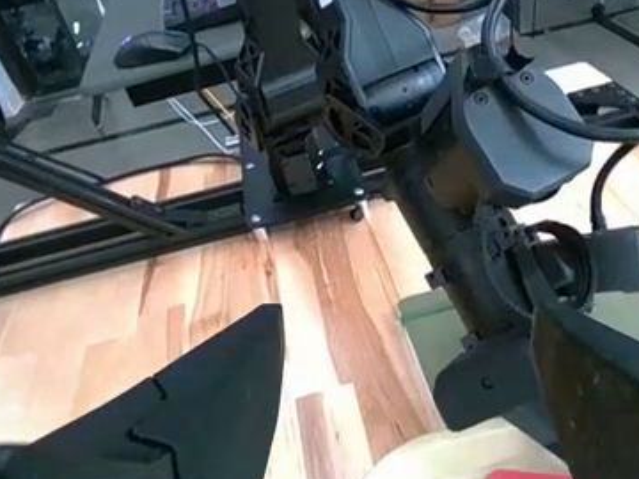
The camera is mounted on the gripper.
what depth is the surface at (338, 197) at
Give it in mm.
580 millimeters.

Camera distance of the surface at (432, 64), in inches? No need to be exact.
11 inches.

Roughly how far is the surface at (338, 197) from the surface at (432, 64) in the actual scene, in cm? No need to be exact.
30 centimeters.

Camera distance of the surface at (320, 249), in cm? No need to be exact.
55 centimeters.

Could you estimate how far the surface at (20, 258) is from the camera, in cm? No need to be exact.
62 centimeters.

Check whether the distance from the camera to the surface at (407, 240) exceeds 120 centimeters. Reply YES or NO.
NO.

